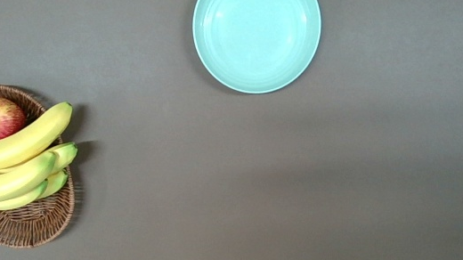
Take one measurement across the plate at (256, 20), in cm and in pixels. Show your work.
Actual size ≈ 19.9 cm
Edge pixels: (192, 25), (320, 25)
Apparent size = 320 - 192 = 128 px
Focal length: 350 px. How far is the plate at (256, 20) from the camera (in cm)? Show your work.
Distance from the camera = focal length × actual size / apparent size = 350 × 19.9 / 128 = 54.4 cm
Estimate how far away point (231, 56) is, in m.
0.559
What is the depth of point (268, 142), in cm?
60.0
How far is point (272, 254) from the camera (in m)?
0.651
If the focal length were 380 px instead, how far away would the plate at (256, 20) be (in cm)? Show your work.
Distance from the camera = focal length × actual size / apparent size = 380 × 19.9 / 128 = 59.1 cm
